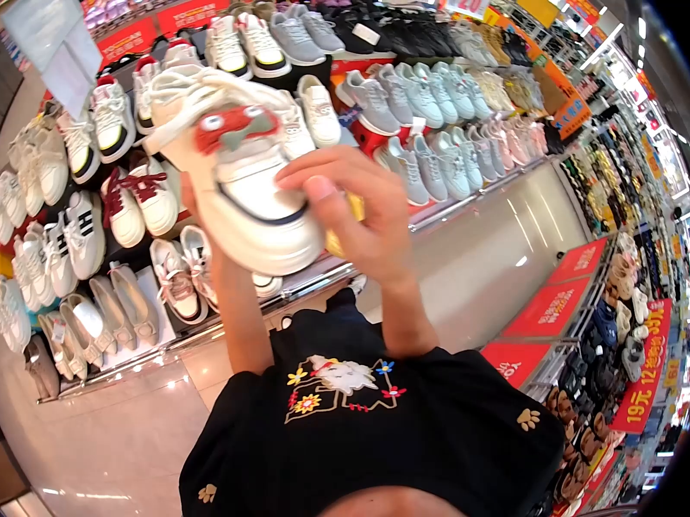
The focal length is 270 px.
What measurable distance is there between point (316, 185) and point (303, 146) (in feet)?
1.711

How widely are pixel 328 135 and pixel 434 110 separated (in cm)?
41.4

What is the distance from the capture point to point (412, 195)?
2.575 feet

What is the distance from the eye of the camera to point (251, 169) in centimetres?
17.1

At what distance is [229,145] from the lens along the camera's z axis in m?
0.144

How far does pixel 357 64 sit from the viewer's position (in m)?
0.730

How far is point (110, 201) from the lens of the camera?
41.5 cm

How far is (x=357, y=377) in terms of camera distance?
0.327 meters

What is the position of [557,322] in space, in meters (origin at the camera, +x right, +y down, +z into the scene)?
(1.376, 0.410, 1.261)

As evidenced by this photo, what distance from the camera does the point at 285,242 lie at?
0.179 metres

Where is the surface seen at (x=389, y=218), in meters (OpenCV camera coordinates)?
(0.030, -0.027, 0.179)

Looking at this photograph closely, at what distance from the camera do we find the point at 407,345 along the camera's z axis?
1.136 ft

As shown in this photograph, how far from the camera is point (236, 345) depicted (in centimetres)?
34.5

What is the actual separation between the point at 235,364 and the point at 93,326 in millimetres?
528

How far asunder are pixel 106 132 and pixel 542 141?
1874 mm

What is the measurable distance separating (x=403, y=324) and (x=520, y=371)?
125.3cm

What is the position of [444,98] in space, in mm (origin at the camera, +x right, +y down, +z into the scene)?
(370, -563, 772)
